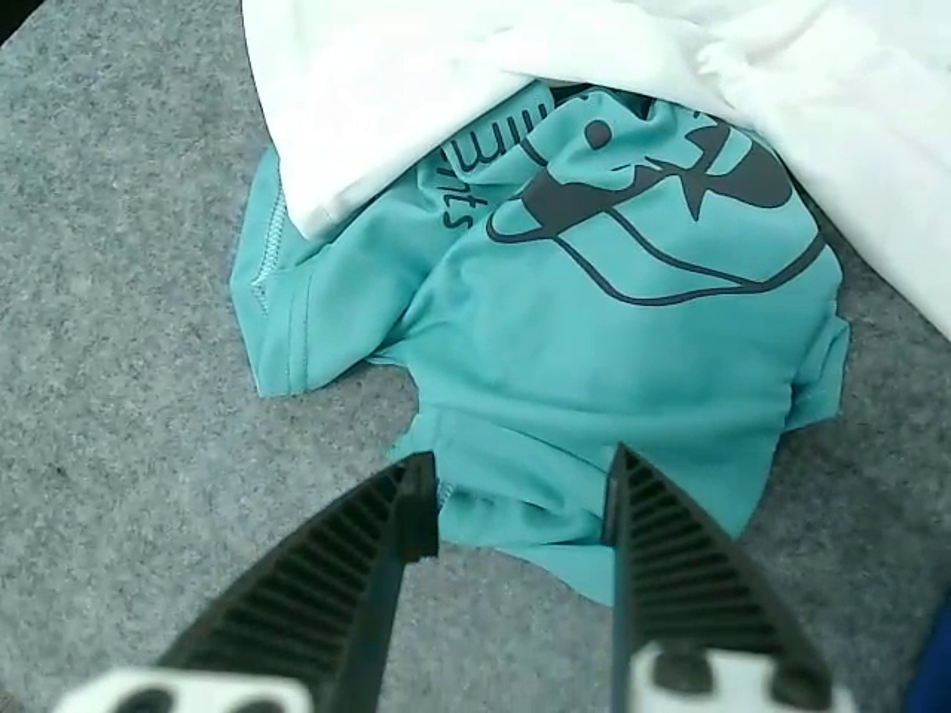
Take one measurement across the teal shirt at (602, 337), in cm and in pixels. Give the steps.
Physical size ≈ 24.3 cm
Edge pixels: (251, 196), (812, 422)
Size in pixels = √((812 − 251)² + (422 − 196)²) = 605 px
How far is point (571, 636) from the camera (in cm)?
25.9
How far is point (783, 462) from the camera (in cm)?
26.0
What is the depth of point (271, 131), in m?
0.27
